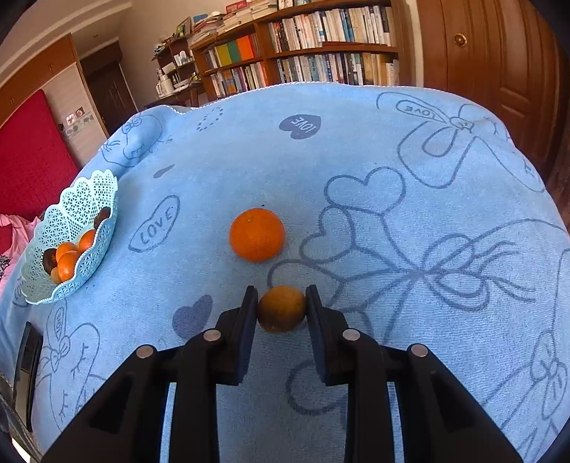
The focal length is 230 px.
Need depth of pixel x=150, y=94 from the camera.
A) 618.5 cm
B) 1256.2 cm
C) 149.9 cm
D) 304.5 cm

D

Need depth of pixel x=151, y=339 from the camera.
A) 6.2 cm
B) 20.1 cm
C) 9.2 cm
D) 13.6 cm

D

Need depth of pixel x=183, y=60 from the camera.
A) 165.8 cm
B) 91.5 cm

A

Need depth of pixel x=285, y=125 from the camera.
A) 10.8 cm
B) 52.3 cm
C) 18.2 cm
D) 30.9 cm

D

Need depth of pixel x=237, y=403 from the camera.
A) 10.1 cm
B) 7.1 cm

A

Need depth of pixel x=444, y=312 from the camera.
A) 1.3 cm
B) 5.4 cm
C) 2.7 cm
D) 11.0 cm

D

